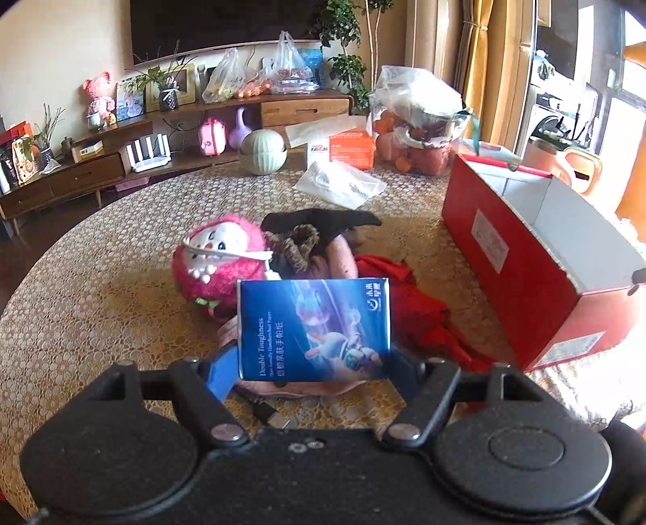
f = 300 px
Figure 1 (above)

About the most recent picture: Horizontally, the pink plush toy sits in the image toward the left.
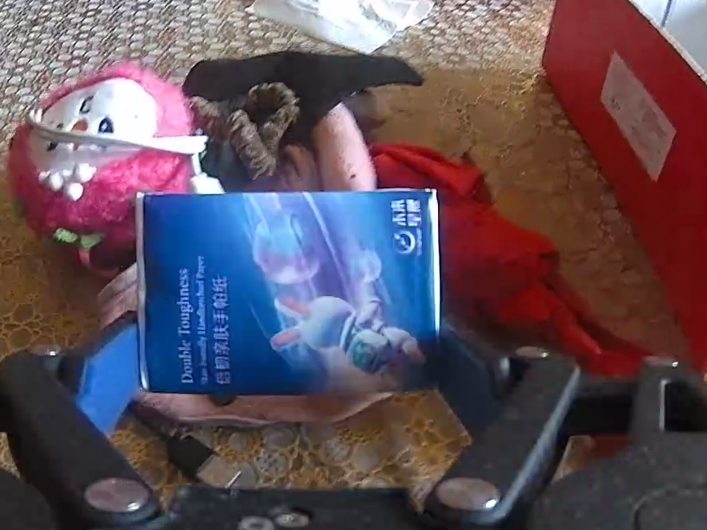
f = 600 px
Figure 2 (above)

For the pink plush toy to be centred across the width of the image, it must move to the right.
